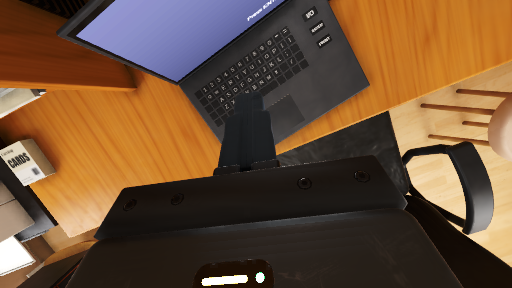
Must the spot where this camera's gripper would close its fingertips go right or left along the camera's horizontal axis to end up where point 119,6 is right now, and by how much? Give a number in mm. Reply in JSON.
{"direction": "left", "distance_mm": 143}

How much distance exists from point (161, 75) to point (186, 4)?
5.73 inches

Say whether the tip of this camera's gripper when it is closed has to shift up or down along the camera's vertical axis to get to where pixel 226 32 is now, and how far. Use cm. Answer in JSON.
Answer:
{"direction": "up", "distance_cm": 17.6}

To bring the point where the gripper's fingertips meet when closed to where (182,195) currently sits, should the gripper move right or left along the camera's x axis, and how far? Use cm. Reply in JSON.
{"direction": "left", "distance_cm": 2.2}

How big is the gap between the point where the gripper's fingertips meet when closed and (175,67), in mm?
278

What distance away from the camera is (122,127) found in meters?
0.47

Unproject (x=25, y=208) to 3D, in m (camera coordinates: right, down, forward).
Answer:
(-0.807, 0.226, 0.671)

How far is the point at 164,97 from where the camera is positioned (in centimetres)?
45.2

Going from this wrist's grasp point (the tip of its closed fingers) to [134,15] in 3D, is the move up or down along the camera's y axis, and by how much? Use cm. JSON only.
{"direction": "up", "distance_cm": 12.2}

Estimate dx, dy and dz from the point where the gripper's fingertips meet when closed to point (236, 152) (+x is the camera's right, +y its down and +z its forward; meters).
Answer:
(-0.006, 0.032, -0.058)

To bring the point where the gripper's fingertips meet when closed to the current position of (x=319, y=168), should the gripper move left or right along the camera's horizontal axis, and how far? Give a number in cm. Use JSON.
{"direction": "right", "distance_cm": 2.5}

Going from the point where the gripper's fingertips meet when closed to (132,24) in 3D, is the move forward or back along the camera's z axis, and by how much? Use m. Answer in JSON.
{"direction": "forward", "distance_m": 0.081}

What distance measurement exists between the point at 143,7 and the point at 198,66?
0.18 meters

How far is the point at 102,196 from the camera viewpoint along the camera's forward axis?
1.711 feet

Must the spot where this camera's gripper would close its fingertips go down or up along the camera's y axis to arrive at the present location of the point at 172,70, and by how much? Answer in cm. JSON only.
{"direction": "up", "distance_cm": 11.0}

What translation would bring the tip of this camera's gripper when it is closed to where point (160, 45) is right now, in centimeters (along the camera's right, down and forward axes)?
(-14.0, -12.0, 13.7)

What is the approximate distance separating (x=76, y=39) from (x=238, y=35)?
0.26 metres

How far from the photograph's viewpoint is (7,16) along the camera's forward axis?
0.24 m

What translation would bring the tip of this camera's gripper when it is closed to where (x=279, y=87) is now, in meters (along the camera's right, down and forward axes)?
(0.055, -0.097, 0.274)

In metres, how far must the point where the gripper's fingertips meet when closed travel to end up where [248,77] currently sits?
0.29
